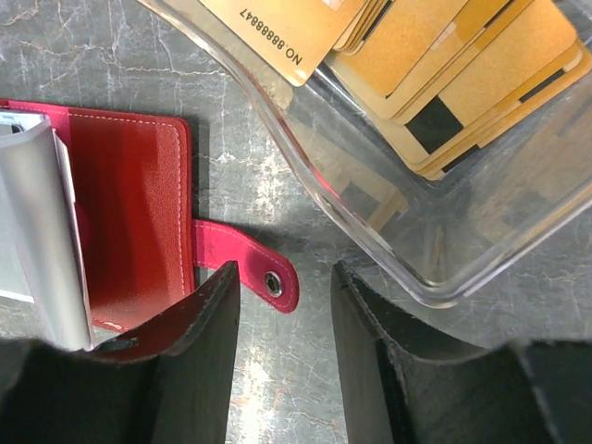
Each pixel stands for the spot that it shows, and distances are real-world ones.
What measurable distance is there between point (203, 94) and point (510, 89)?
0.342ft

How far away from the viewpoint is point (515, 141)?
4.79 inches

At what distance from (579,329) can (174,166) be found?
156mm

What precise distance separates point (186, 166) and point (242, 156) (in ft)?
0.075

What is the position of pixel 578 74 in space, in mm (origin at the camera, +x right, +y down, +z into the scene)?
(79, -41, 112)

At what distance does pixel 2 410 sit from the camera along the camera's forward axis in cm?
3.1

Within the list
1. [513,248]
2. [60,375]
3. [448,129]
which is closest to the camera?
[60,375]

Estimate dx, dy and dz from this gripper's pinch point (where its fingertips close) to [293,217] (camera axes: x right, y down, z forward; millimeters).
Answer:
(3, -19, 5)

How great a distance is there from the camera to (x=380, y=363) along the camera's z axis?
2.64 inches

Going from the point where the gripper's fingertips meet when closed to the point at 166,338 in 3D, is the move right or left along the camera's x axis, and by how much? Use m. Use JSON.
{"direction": "left", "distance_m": 0.021}

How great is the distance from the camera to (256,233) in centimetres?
16.2

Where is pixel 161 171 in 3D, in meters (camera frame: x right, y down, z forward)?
(-0.054, -0.020, 0.160)

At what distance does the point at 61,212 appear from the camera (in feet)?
0.471

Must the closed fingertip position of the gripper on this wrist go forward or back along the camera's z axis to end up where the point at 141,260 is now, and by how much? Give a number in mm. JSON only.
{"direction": "forward", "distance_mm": 26}

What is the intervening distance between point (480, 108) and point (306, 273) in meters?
0.084

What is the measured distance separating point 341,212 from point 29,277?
125 mm

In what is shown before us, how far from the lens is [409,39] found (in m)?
0.115

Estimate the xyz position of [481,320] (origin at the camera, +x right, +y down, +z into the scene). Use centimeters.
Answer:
(6.6, 3.5, 14.3)

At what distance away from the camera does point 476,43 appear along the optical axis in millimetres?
111

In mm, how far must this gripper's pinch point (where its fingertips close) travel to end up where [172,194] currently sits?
55

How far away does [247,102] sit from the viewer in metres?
0.147

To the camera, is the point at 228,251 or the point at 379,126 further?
the point at 228,251

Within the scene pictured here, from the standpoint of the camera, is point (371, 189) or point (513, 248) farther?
point (371, 189)

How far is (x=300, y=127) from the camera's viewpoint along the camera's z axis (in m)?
0.143

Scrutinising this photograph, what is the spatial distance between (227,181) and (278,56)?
5.5cm

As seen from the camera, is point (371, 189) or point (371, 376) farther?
point (371, 189)

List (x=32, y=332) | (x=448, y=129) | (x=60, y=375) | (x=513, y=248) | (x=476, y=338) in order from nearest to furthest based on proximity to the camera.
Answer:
(x=60, y=375) → (x=513, y=248) → (x=448, y=129) → (x=476, y=338) → (x=32, y=332)
